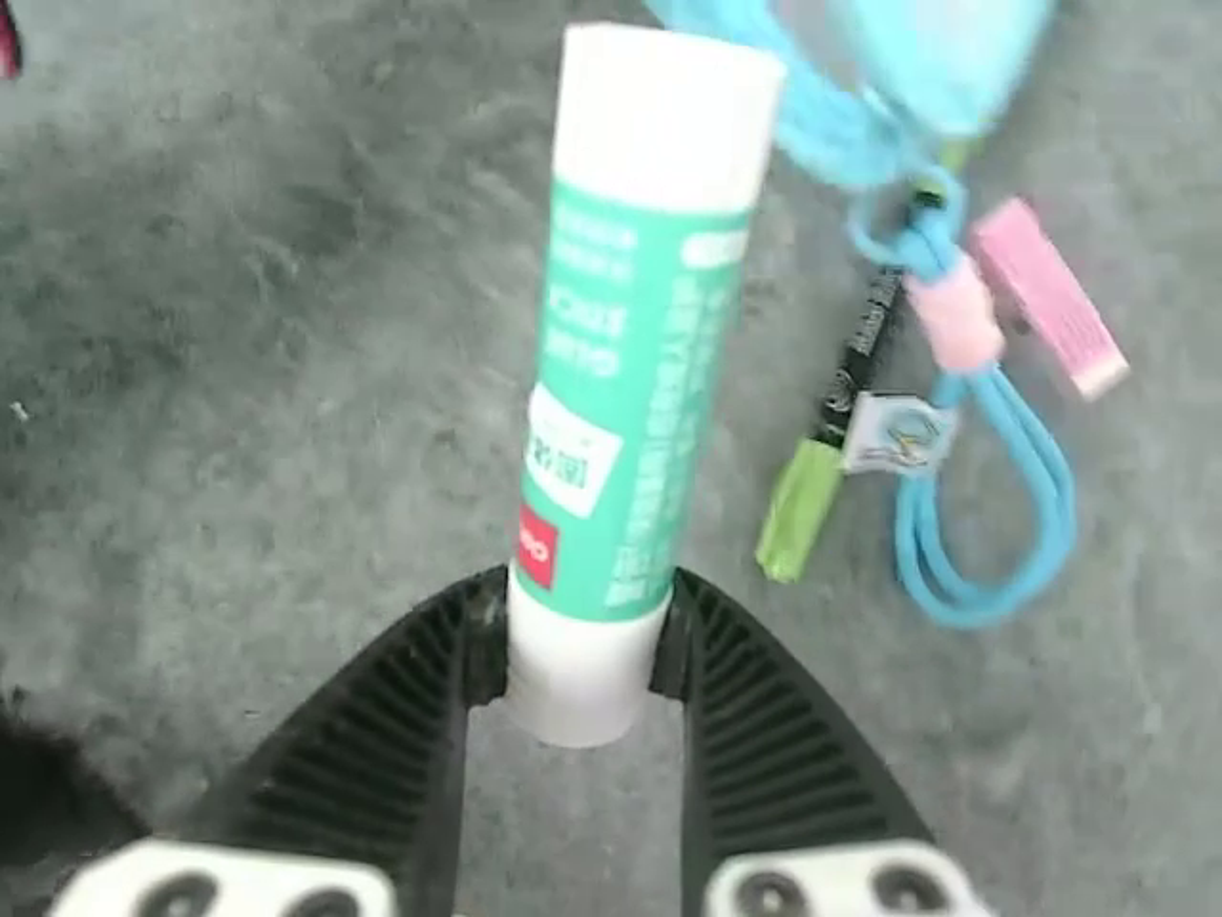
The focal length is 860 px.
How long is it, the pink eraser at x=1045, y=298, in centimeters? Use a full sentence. Measured end to end, the pink eraser at x=1045, y=298 is approximately 6.0 cm.
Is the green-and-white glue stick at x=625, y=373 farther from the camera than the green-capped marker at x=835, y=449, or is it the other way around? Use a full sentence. Of the green-and-white glue stick at x=625, y=373 and the green-capped marker at x=835, y=449, the one with the larger depth is the green-capped marker.
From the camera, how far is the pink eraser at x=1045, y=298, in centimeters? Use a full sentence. The distance from the camera to the pink eraser at x=1045, y=298 is 24.8 cm.
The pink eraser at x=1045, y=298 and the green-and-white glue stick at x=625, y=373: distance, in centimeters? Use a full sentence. Measured point to point, the pink eraser at x=1045, y=298 and the green-and-white glue stick at x=625, y=373 are 20.0 cm apart.
